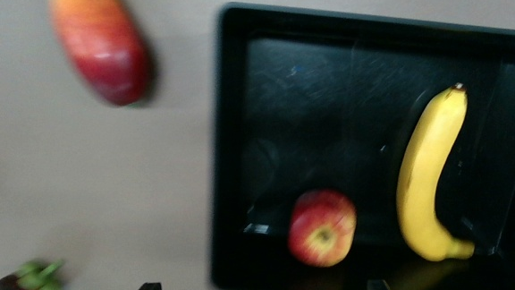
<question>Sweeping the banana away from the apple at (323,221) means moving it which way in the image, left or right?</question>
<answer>right</answer>
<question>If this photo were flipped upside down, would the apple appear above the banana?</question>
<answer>yes</answer>
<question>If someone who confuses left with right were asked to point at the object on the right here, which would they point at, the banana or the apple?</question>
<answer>the apple</answer>
